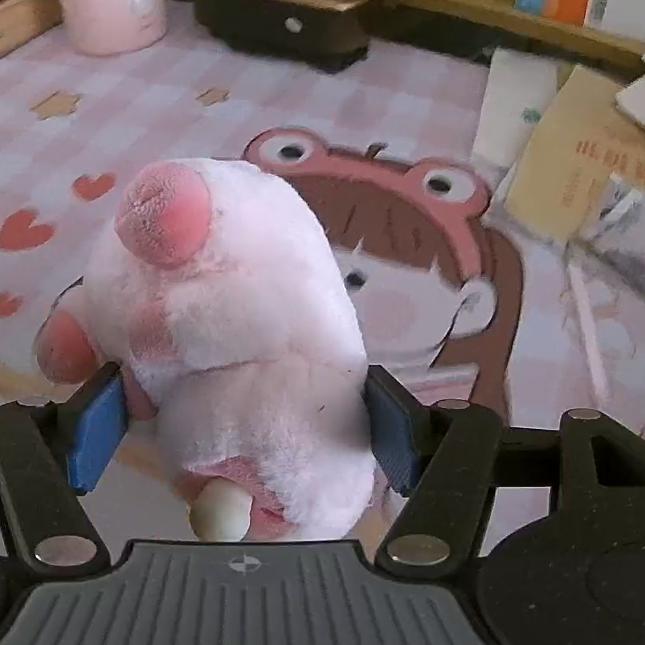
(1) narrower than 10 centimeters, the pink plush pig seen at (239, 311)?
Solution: Yep
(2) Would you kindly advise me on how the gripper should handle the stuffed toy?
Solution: Please hold it gently around its soft body, with just enough pressure to keep it from slipping.
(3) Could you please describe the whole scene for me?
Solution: A black gripper with blue pads is holding a fluffy white and pink stuffed toy above a surface with a pink and white checked pattern. The surface is decorated with hearts, stars and a cartoon girl with brown hair wearing a pink frog-like headpiece. Some papers or packets lie to the right, and a pink container and a dark object sit at the back.
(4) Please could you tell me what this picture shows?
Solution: It shows a soft pink and white plush toy between the jaws of a gripper, over a checked surface printed with a cartoon girl.
